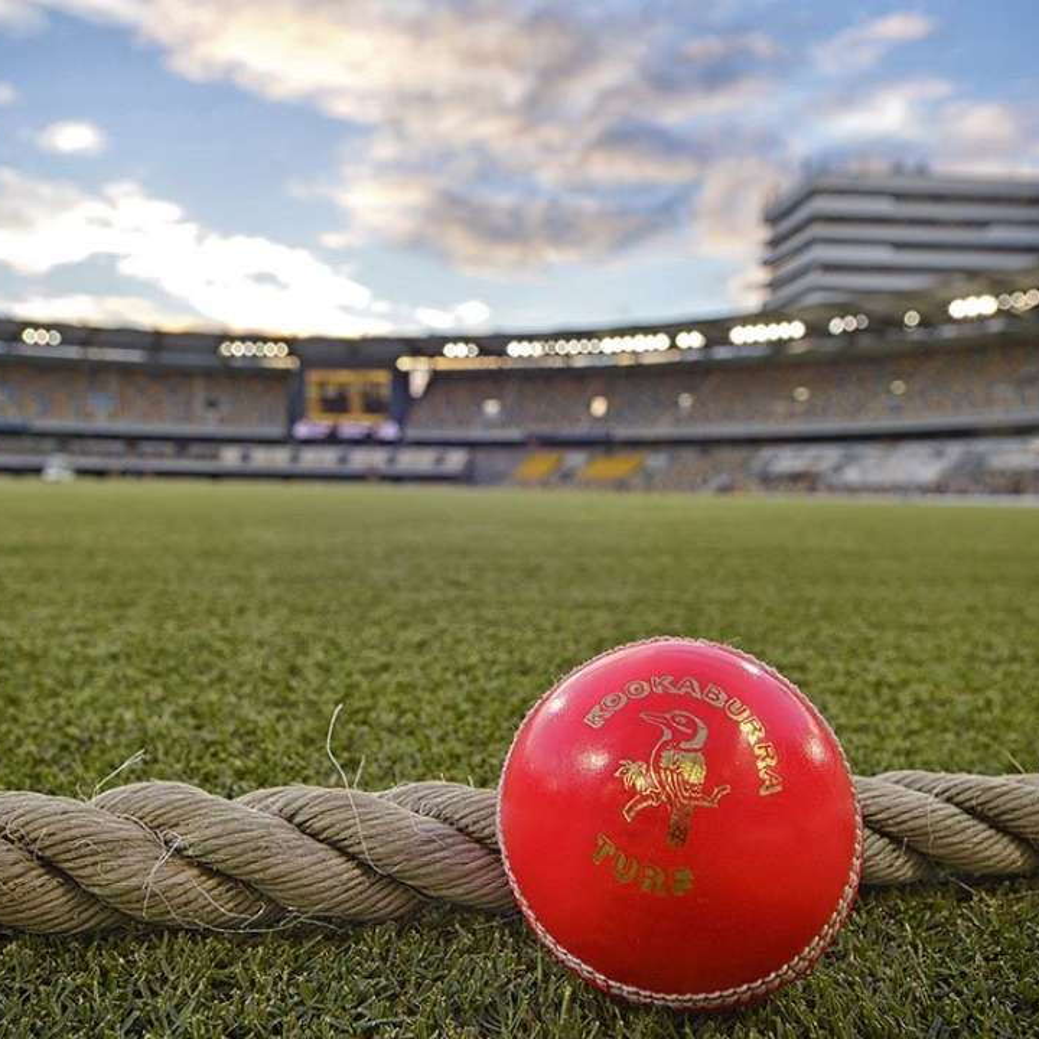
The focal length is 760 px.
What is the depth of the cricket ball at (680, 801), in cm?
14.0
